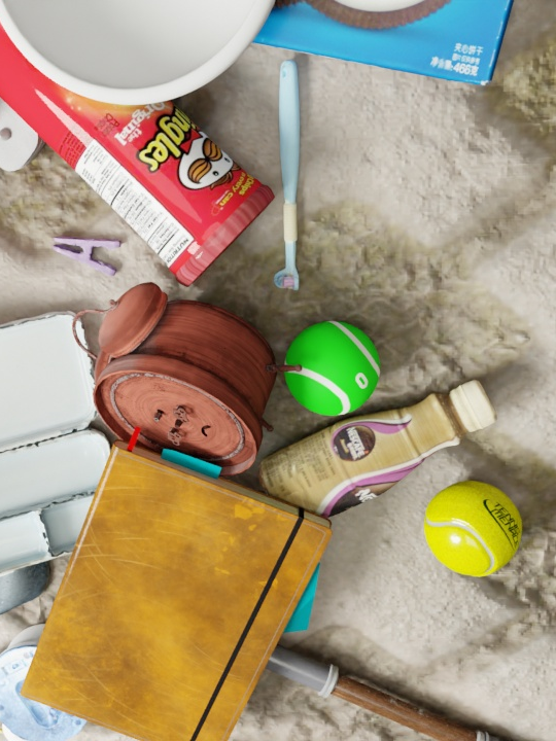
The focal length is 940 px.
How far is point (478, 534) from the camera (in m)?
0.635
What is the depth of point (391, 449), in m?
0.638
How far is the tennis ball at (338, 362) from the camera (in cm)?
65.3
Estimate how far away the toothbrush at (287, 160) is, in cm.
64.8
